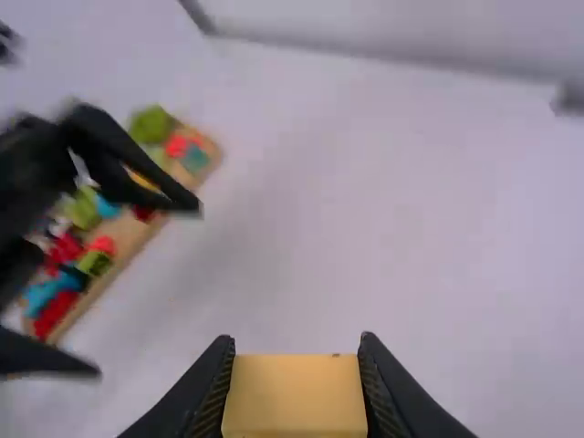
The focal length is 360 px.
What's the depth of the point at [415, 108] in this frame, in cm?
40.5 cm
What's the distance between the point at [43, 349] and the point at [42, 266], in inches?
3.0 in
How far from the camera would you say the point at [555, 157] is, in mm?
295 mm
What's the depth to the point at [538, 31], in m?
0.302 m
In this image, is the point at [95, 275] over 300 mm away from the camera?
yes
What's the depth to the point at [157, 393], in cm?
35.7 cm
